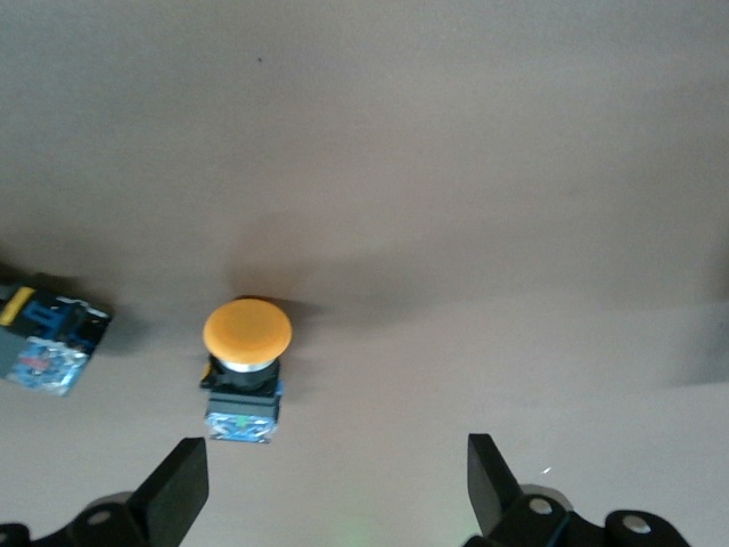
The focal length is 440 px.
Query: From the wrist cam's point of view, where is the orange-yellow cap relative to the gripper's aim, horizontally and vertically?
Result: left: 4.4 cm, up: 3.5 cm
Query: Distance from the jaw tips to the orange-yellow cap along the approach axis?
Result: 4.0 cm
